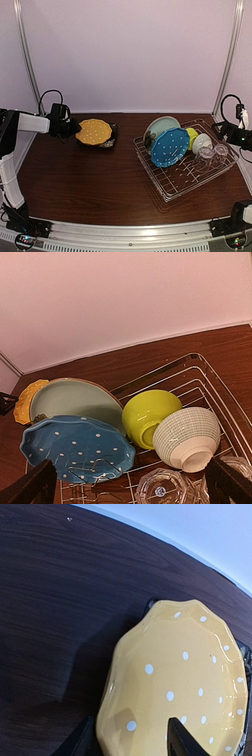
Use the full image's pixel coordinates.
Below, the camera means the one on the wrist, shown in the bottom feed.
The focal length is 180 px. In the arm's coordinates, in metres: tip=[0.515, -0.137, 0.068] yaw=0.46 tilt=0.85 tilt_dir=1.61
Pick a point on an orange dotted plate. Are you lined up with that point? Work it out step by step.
Orange dotted plate: at (178, 670)
Where the gripper would land if it went straight down: (112, 718)
Gap right in the picture: about 0.064 m
Gap up in the picture: about 0.039 m
Picture right, in the arm's axes = (cos(yaw), sin(yaw)) = (cos(0.46), sin(0.46)) = (0.896, 0.444)
Picture up, in the arm's axes = (-sin(yaw), cos(yaw)) = (-0.444, 0.896)
Move = gap right * picture right + gap up * picture up = 0.064 * (0.896, 0.444) + 0.039 * (-0.444, 0.896) = (0.040, 0.063) m
Goal = tip + move = (0.515, -0.137) + (0.040, 0.063) = (0.555, -0.074) m
Length of the move = sqrt(0.040^2 + 0.063^2) = 0.075 m
Lined up (within 0.02 m)? 0.075 >= 0.02, so no
